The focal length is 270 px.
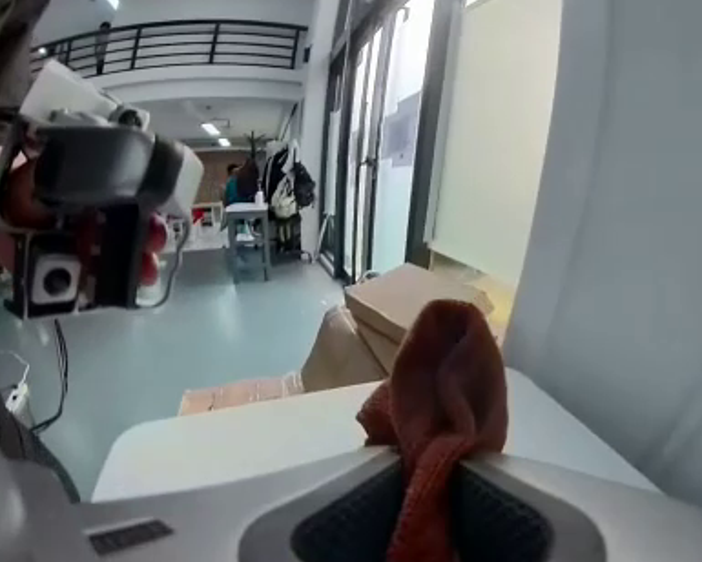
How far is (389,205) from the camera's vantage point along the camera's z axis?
1736 millimetres

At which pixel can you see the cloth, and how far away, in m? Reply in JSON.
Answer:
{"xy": [445, 396], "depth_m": 0.092}

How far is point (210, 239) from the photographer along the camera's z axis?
4.283 meters

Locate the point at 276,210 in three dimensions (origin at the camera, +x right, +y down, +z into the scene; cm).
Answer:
(-84.5, -78.2, 312.2)

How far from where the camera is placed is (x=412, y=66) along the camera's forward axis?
1388 millimetres

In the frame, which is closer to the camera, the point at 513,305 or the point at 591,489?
the point at 591,489

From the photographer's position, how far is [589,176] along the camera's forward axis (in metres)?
0.303

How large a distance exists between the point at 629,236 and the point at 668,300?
0.340ft

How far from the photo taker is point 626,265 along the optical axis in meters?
0.260

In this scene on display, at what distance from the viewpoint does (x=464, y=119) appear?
3.453ft

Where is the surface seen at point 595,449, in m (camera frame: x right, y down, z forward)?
(0.285, 0.204, 0.208)

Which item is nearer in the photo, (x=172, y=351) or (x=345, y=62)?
(x=172, y=351)

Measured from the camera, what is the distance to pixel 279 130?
4662 mm

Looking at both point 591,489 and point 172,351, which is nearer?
point 591,489

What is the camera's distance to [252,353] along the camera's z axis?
1731 mm

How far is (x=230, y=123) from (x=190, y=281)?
319.4 cm

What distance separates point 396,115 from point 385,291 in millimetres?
1458

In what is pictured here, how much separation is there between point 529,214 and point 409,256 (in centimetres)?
69.6
